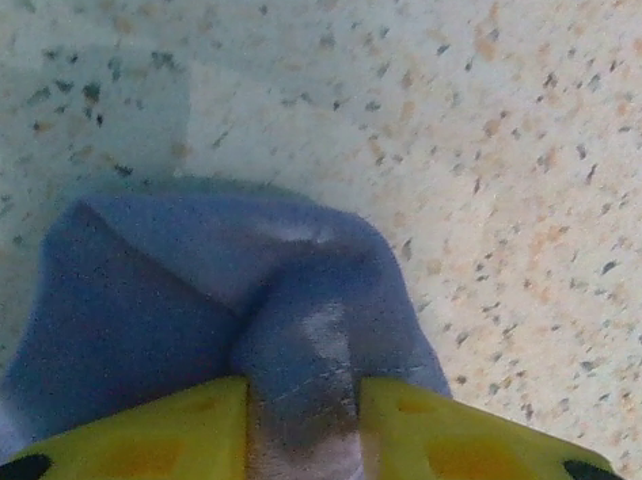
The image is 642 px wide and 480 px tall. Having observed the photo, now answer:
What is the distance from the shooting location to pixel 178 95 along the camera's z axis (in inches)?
3.35

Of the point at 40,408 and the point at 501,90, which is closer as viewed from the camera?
the point at 40,408

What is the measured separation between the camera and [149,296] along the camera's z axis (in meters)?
0.08

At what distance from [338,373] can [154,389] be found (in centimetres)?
3.1

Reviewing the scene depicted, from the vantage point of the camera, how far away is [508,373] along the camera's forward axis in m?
0.13

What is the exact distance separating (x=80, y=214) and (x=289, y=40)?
0.05 m

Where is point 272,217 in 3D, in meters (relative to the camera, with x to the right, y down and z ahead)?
(-0.008, -0.004, 0.086)

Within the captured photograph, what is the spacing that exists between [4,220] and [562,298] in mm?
118

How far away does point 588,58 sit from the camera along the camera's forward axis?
0.12 meters

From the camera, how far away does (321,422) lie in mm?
94

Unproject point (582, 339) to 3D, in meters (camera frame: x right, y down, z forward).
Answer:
(0.065, 0.024, 0.134)

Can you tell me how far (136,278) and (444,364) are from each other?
0.07 m

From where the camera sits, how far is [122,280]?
8.2 centimetres

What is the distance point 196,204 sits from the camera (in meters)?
0.08

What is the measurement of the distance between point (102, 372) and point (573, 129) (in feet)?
0.35

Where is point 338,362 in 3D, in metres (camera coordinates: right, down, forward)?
(0.003, 0.021, 0.092)

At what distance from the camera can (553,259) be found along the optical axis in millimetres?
125

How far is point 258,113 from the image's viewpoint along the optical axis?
0.298 ft

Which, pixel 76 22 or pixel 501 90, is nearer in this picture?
pixel 76 22

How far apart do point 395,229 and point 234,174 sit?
3.5 cm

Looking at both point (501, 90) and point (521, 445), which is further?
point (501, 90)
